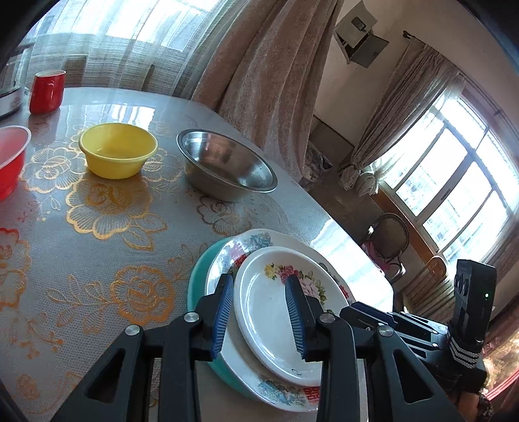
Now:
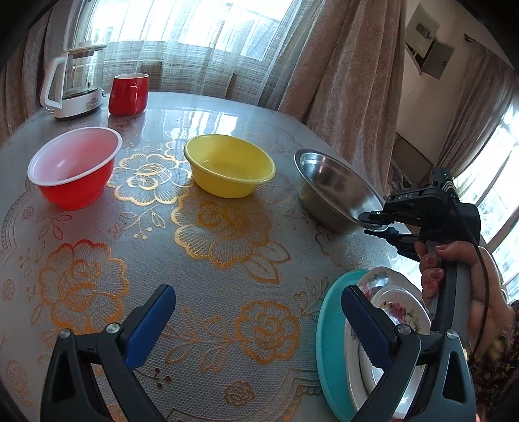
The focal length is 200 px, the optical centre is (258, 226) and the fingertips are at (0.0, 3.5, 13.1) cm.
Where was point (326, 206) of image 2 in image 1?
[208, 177]
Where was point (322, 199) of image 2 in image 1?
[202, 171]
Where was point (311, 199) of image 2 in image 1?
[194, 173]
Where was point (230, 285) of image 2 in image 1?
[108, 253]
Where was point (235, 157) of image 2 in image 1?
[126, 142]
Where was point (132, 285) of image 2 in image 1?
[33, 260]
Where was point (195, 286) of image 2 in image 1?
[80, 256]
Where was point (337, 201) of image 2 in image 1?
[224, 173]
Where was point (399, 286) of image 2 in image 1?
[285, 247]
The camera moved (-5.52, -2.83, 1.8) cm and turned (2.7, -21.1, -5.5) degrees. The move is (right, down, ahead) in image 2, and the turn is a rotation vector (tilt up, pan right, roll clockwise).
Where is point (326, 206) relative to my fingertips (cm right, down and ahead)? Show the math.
In image 1: (208, 177)
Lens distortion: too large to triangulate
Depth by eye ≈ 24.4 cm
Right of the camera ≈ 8.8 cm
Down from the camera ≈ -2.5 cm
From the fingertips = (right, down, depth) − fingertips = (8.8, -2.5, 24.4) − (0.0, 3.5, 13.1) = (8.8, -6.0, 11.3) cm
Would closing now pinch that exact spot? no
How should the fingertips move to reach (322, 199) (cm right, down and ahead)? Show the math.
In image 1: (202, 171)
Lens distortion: too large to triangulate
Depth by eye ≈ 23.8 cm
Right of the camera ≈ 8.0 cm
Down from the camera ≈ -3.3 cm
From the fingertips = (right, down, depth) − fingertips = (8.0, -3.3, 23.8) − (0.0, 3.5, 13.1) = (8.0, -6.8, 10.7) cm
Would closing now pinch that exact spot? no
